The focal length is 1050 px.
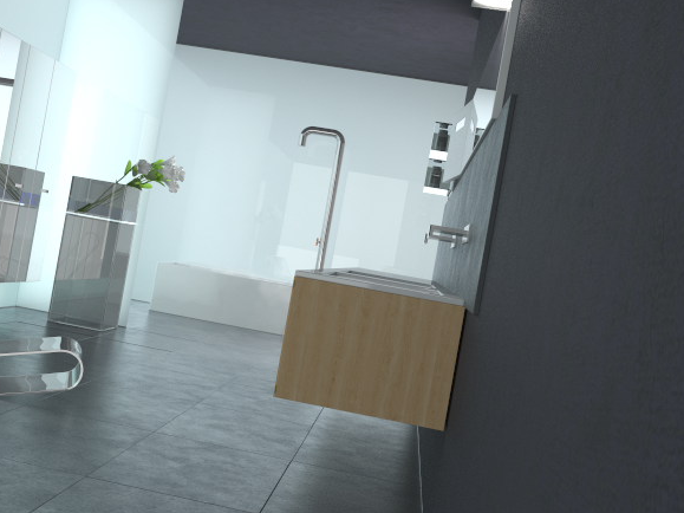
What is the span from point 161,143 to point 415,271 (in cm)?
407

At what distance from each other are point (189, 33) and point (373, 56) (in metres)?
2.57

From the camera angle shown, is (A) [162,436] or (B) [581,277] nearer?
(B) [581,277]

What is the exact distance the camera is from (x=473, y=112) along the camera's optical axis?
269 inches

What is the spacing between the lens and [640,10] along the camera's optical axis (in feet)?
5.25

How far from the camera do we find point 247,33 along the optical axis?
13491mm

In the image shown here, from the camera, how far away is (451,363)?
4.48 metres

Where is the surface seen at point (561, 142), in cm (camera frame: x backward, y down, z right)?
(-227, -24, 46)

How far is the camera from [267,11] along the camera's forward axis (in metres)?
12.0

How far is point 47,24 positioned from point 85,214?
2097 mm

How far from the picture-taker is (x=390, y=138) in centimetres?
1478

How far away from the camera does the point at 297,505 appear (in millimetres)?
4896

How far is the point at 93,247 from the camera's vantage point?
1033 centimetres

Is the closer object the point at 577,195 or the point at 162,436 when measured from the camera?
the point at 577,195

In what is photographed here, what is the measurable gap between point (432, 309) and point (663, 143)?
321cm

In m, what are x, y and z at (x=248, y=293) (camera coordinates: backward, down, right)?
(-13.69, 0.49, -1.23)

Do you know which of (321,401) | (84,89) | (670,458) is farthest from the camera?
(84,89)

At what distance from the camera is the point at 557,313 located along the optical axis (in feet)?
6.27

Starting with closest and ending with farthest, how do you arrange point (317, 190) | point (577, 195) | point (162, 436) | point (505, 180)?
point (577, 195), point (505, 180), point (162, 436), point (317, 190)

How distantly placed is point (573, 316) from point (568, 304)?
0.23 feet

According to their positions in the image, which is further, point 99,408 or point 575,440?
point 99,408

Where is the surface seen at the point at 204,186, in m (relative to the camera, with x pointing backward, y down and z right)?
(-14.94, -1.01, -1.97)

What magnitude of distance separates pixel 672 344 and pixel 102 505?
11.6 ft
